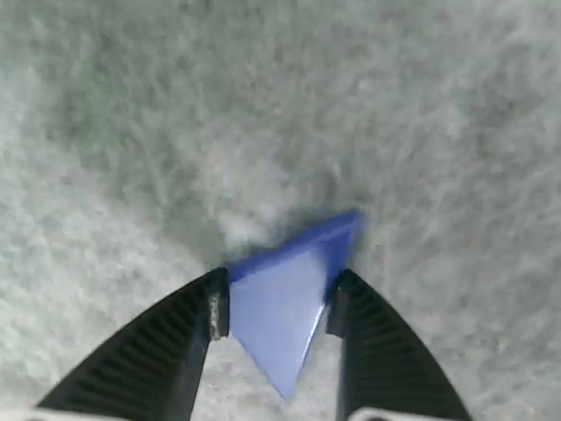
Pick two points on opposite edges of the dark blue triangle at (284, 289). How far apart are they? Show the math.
Physical size ~ 2.9 cm
Endpoints: (229, 266), (325, 306)
Apparent size = sqrt((325 - 229)**2 + (306 - 266)**2) = 104 px
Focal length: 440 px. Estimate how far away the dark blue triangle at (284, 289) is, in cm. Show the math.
Depth = focal length * physical size / apparent size = 440 * 2.9 / 104 = 12.3 cm
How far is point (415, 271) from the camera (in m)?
0.128
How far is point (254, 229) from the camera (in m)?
0.120
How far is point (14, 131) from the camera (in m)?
0.107
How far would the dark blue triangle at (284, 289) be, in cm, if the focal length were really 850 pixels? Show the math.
Depth = focal length * physical size / apparent size = 850 * 2.9 / 104 = 23.7 cm
